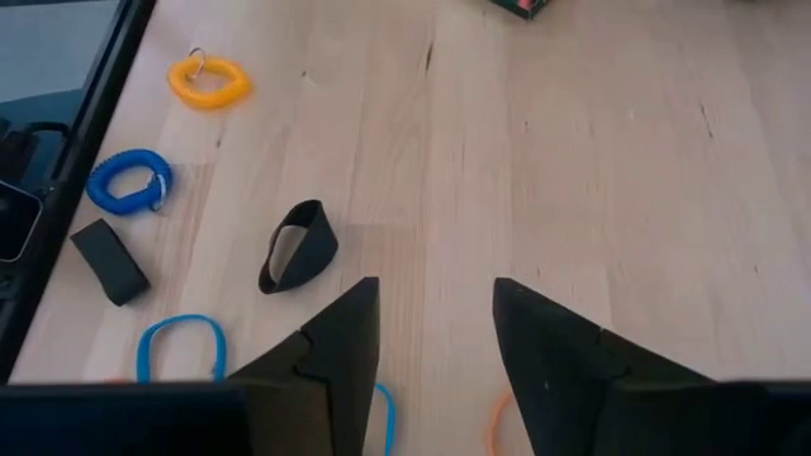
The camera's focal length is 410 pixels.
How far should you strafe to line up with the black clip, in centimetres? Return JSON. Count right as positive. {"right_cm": -6.7}
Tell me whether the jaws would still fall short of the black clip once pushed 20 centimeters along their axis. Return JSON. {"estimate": false}
